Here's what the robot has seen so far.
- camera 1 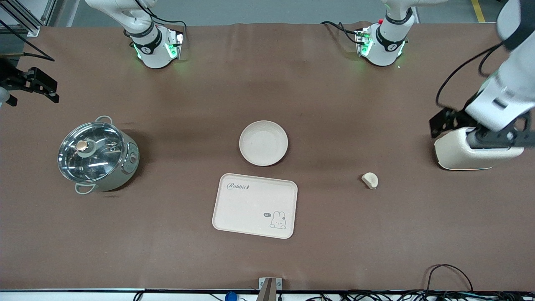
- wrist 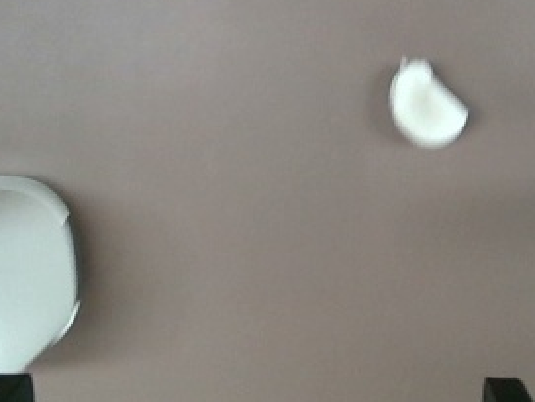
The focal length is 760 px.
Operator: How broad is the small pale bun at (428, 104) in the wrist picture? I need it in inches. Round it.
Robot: The width across the small pale bun at (428, 104) in the wrist picture works out to 2 in.
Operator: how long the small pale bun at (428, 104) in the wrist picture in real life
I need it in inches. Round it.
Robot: Lengthwise, the small pale bun at (428, 104) in the wrist picture comes in at around 3 in.
